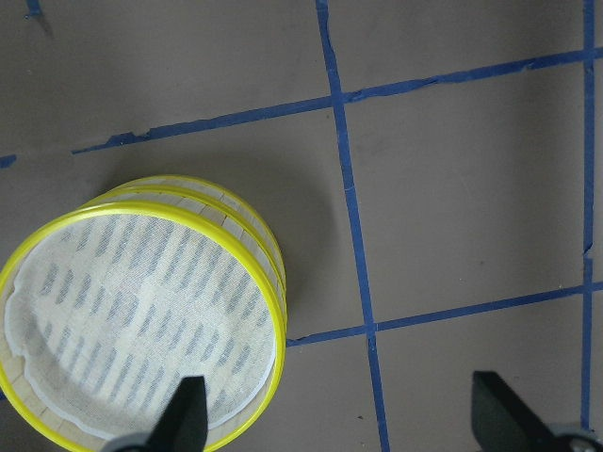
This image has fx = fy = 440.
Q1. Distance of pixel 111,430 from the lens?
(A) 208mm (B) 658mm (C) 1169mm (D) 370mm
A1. D

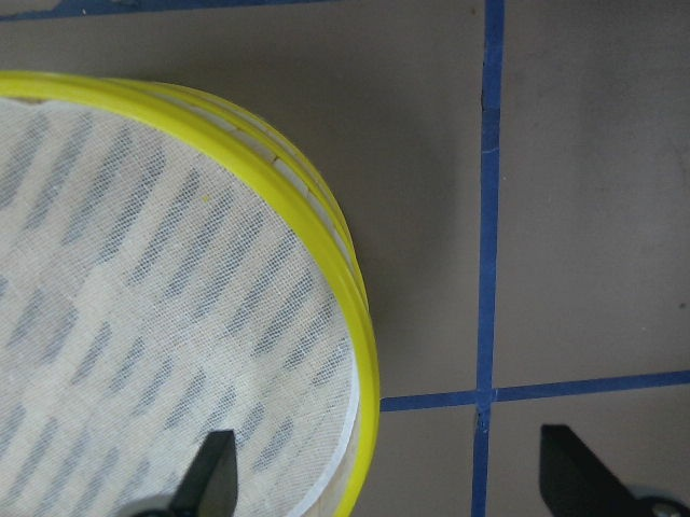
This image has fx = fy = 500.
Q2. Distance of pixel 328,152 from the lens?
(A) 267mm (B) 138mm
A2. A

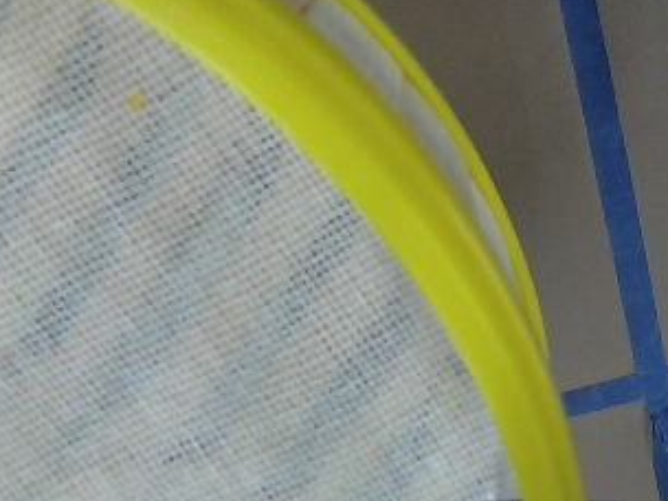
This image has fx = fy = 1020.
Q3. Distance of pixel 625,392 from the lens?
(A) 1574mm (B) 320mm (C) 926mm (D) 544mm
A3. B

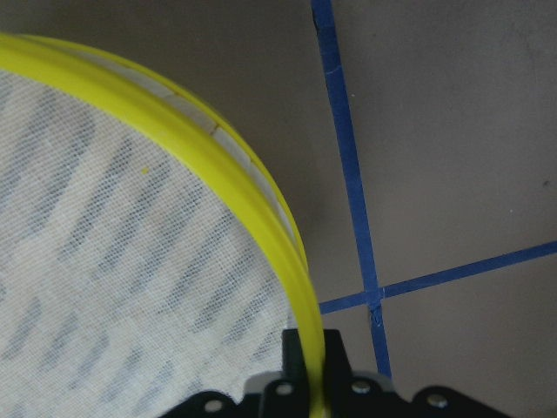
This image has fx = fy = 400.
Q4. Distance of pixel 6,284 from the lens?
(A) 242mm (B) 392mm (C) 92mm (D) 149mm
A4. D

